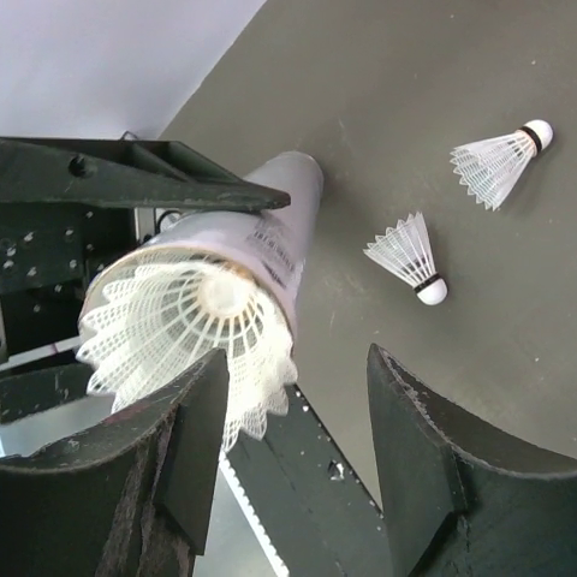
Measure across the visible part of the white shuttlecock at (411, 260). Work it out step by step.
Real size ≈ 7.9 cm
Opposite edges: (389, 228), (440, 302)
Size in pixels = sqrt((440 - 389)^2 + (302 - 228)^2) = 90 px
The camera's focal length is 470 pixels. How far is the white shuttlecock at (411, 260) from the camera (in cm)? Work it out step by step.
Distance = focal length * real size / size in pixels = 470 * 7.9 / 90 = 41.3 cm
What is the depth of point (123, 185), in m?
0.181
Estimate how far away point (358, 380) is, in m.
0.458
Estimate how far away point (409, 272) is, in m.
0.416
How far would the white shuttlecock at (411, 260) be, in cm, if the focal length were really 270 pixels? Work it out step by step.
Distance = focal length * real size / size in pixels = 270 * 7.9 / 90 = 23.7 cm
